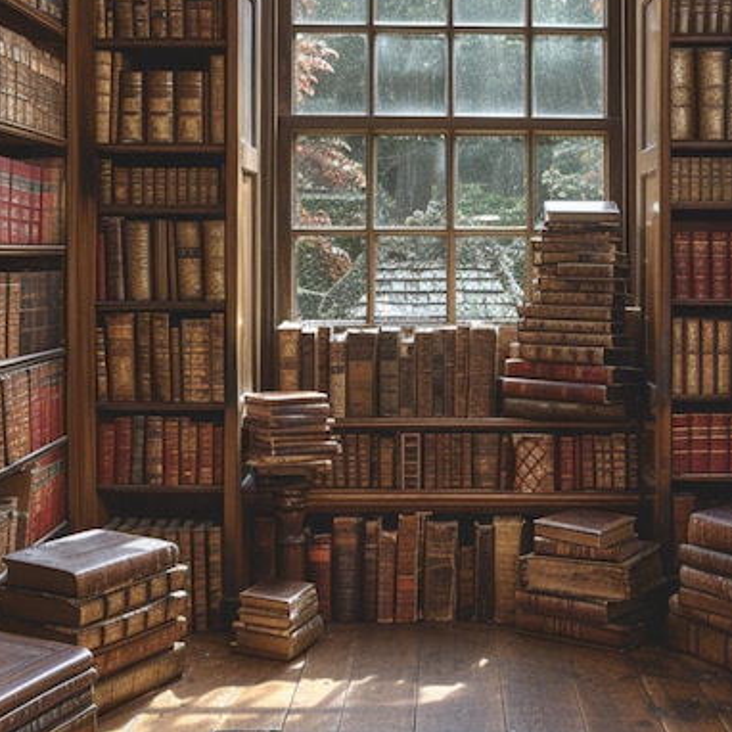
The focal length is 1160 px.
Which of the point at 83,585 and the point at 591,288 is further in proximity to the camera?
the point at 591,288

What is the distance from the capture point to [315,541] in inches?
175

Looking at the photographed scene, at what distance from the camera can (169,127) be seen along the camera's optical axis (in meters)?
4.26

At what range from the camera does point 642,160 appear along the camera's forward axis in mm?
4453

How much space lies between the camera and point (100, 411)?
442 cm

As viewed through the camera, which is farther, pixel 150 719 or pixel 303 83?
pixel 303 83

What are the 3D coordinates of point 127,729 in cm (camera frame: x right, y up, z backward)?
(-69, -105, -349)

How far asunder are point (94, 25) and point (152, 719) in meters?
2.40

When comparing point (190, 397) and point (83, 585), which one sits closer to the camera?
point (83, 585)

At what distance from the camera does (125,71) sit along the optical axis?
4.29 meters

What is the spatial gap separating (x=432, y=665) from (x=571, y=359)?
1230mm

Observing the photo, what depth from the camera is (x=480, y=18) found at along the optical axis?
4.74m

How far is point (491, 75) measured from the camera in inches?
187

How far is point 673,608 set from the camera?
405cm

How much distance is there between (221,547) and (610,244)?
6.05ft

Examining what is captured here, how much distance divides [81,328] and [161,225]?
47 centimetres

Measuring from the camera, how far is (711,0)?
4.11m

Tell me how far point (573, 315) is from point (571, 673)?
1.31 metres

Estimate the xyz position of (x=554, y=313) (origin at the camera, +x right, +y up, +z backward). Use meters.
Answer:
(0.72, 0.20, -4.38)

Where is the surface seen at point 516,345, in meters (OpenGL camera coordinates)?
(0.58, 0.08, -4.48)

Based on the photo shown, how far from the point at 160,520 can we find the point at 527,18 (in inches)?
98.3
